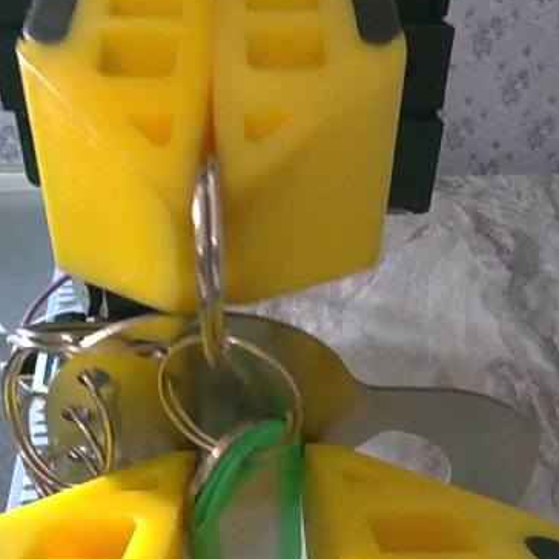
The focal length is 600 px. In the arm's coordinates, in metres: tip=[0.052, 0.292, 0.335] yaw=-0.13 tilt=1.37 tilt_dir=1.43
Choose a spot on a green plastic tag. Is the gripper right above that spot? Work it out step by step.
Green plastic tag: pixel (246, 525)
Spot straight below the gripper: (253, 476)
Gap right in the image: about -0.002 m
Gap up in the image: about -0.010 m
Image right, in the arm's axes = (cos(yaw), sin(yaw)) = (cos(-0.13), sin(-0.13)) = (0.992, -0.130)
Image up, in the arm's axes = (-sin(yaw), cos(yaw)) = (0.130, 0.992)
Move = gap right * image right + gap up * image up = -0.002 * (0.992, -0.130) + (-0.010) * (0.130, 0.992) = (-0.003, -0.010) m
Target = tip + move = (0.052, 0.292) + (-0.003, -0.010) = (0.049, 0.282) m
Length of the move = sqrt((-0.003)^2 + (-0.010)^2) = 0.010 m
Lined up (within 0.02 m)? 0.010 < 0.02, so yes
